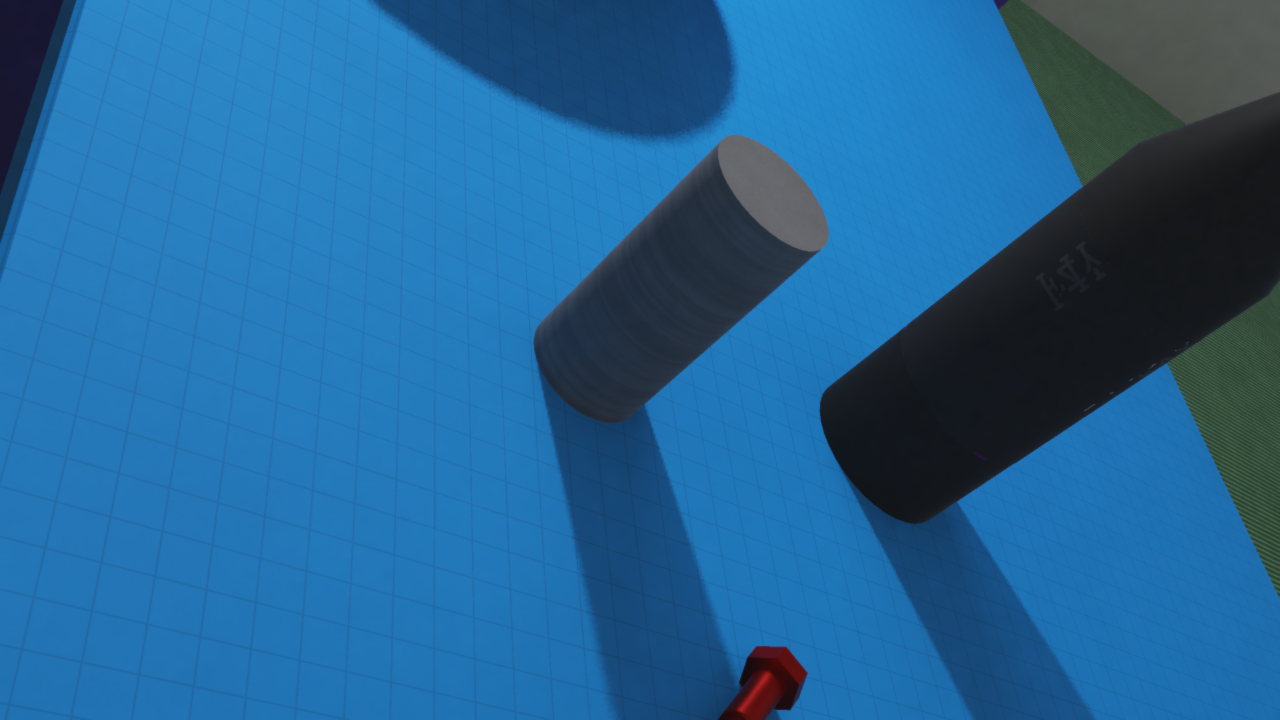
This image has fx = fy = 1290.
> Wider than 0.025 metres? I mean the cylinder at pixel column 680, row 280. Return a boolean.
True
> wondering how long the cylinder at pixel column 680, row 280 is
Roughly 0.092 metres.
